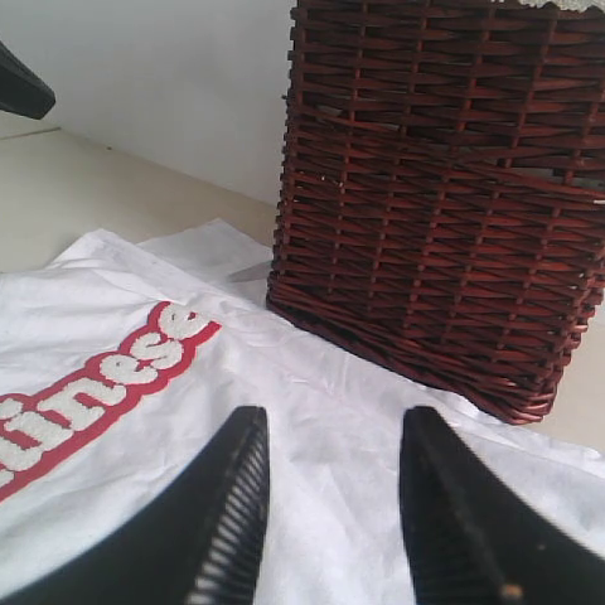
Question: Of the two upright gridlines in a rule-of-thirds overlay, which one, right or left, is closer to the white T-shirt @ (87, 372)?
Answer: left

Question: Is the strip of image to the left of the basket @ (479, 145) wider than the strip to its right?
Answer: yes

